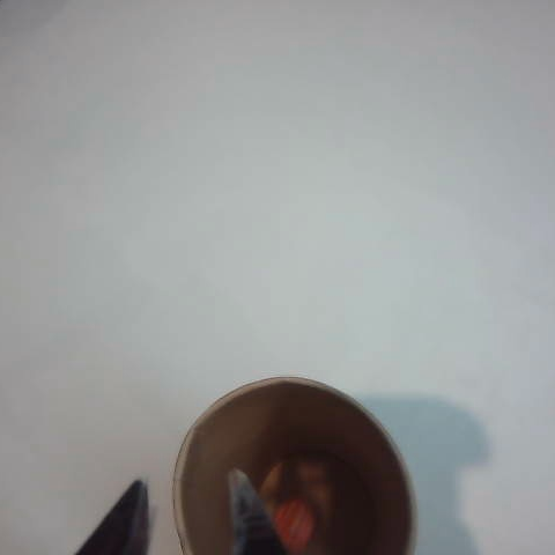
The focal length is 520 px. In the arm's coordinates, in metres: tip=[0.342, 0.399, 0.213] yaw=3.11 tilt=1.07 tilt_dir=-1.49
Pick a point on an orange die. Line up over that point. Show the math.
Orange die: pixel (294, 522)
Going straight down, the gripper lands at: (298, 536)
Offset right in the image ~ -0.001 m
Offset up in the image ~ 0.006 m
Image right, in the arm's axes = (cos(yaw), sin(yaw)) = (cos(3.11), sin(3.11)) = (-1.000, 0.032)
Image up, in the arm's axes = (-sin(yaw), cos(yaw)) = (-0.032, -1.000)
Move = offset right * image right + offset up * image up = -0.001 * (-1.000, 0.032) + 0.006 * (-0.032, -1.000) = (0.001, -0.006) m
Target = tip + move = (0.342, 0.399) + (0.001, -0.006) = (0.343, 0.393) m
Length of the move = sqrt(0.001**2 + (-0.006)**2) = 0.006 m
Lined up before moving (within 0.02 m)? 0.006 < 0.02, so yes
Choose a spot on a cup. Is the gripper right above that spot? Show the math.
Cup: pixel (374, 445)
Going straight down, the gripper lands at: (298, 536)
Offset right in the image ~ 0.035 m
Offset up in the image ~ 0.023 m
Image right, in the arm's axes = (cos(yaw), sin(yaw)) = (cos(3.11), sin(3.11)) = (-1.000, 0.032)
Image up, in the arm's axes = (-sin(yaw), cos(yaw)) = (-0.032, -1.000)
Move = offset right * image right + offset up * image up = 0.035 * (-1.000, 0.032) + 0.023 * (-0.032, -1.000) = (-0.036, -0.022) m
Target = tip + move = (0.342, 0.399) + (-0.036, -0.022) = (0.306, 0.377) m
Length of the move = sqrt((-0.036)**2 + (-0.022)**2) = 0.042 m
Lined up (within 0.02 m)? 0.042 >= 0.02, so no
